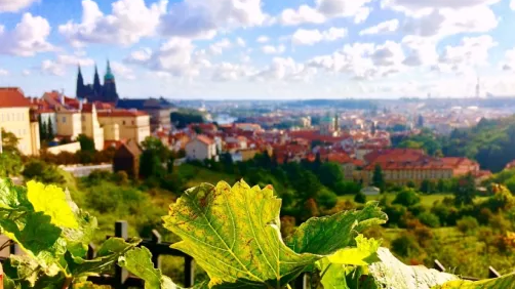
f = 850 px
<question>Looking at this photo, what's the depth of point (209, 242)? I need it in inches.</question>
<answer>29.9 inches.</answer>
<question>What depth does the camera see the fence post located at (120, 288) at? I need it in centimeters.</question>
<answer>167.8 centimeters.</answer>
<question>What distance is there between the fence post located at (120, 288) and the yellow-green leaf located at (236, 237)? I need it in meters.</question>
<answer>0.985 meters.</answer>
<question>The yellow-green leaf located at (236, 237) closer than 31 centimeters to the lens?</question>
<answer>No.</answer>
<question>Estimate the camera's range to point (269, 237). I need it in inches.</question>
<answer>29.5 inches.</answer>
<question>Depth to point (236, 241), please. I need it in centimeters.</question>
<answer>75.7 centimeters.</answer>
